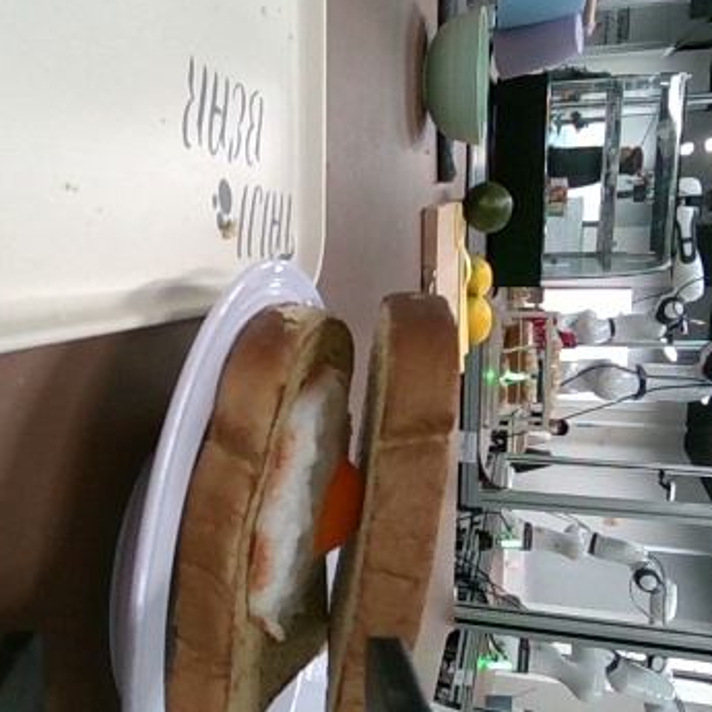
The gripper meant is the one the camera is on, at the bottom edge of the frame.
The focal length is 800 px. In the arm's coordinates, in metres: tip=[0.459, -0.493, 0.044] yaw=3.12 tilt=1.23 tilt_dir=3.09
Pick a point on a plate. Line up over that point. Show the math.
Plate: at (139, 572)
Going straight down, the gripper lands at: (130, 685)
Gap right in the image ≈ 0.006 m
Gap up in the image ≈ 0.023 m
Image right, in the arm's axes = (cos(yaw), sin(yaw)) = (cos(3.12), sin(3.12)) = (-1.000, 0.022)
Image up, in the arm's axes = (-sin(yaw), cos(yaw)) = (-0.022, -1.000)
Move = gap right · image right + gap up · image up = 0.006 · (-1.000, 0.022) + 0.023 · (-0.022, -1.000) = (-0.007, -0.023) m
New position = tip + move = (0.459, -0.493) + (-0.007, -0.023) = (0.452, -0.516) m
Length of the move = √((-0.007)² + (-0.023)²) = 0.024 m
Already lined up (within 0.02 m)? 0.024 ≥ 0.02, so no
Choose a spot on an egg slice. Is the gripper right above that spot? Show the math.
Egg slice: at (292, 504)
Going straight down, the gripper lands at: (130, 685)
Gap right in the image ≈ 0.083 m
Gap up in the image ≈ 0.020 m
Image right, in the arm's axes = (cos(yaw), sin(yaw)) = (cos(3.12), sin(3.12)) = (-1.000, 0.022)
Image up, in the arm's axes = (-sin(yaw), cos(yaw)) = (-0.022, -1.000)
Move = gap right · image right + gap up · image up = 0.083 · (-1.000, 0.022) + 0.020 · (-0.022, -1.000) = (-0.083, -0.018) m
New position = tip + move = (0.459, -0.493) + (-0.083, -0.018) = (0.376, -0.511) m
Length of the move = √((-0.083)² + (-0.018)²) = 0.085 m
Lined up (within 0.02 m)? 0.085 ≥ 0.02, so no
